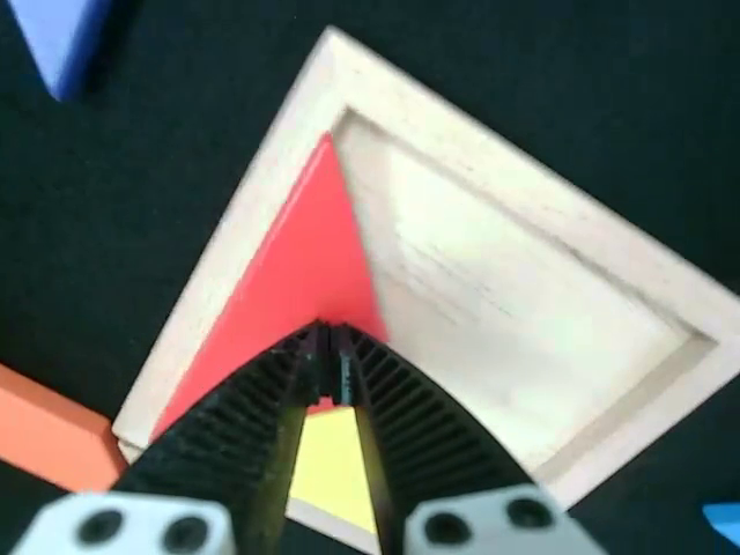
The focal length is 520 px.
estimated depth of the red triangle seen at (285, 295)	0.13 meters
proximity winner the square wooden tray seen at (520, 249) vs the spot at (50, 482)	the square wooden tray seen at (520, 249)
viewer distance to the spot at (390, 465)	0.09 meters
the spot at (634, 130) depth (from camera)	0.11 meters
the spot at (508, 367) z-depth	0.14 meters
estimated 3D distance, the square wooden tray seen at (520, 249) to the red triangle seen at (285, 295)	0.06 meters
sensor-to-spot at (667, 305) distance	0.13 meters
